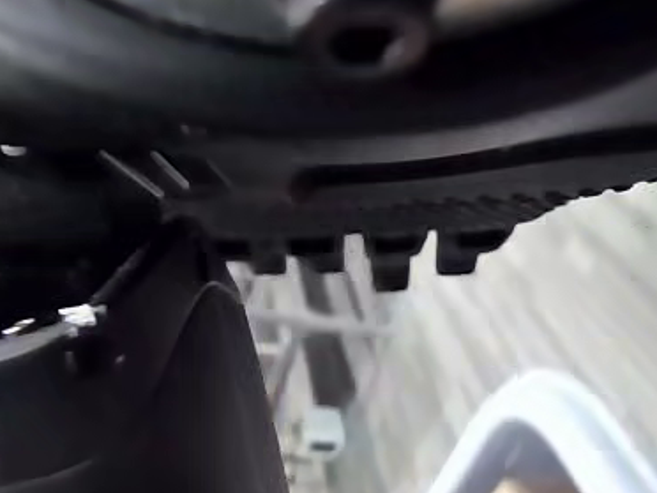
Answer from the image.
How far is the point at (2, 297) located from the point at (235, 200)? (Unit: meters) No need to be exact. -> about 0.03 meters
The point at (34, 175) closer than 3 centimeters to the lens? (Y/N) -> N
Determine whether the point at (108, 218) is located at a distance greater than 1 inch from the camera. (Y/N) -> Y
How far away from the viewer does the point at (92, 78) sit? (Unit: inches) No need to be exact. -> about 2 inches
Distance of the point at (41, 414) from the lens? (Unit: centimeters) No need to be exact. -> about 5 centimeters
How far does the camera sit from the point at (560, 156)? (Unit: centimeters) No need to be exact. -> about 7 centimeters
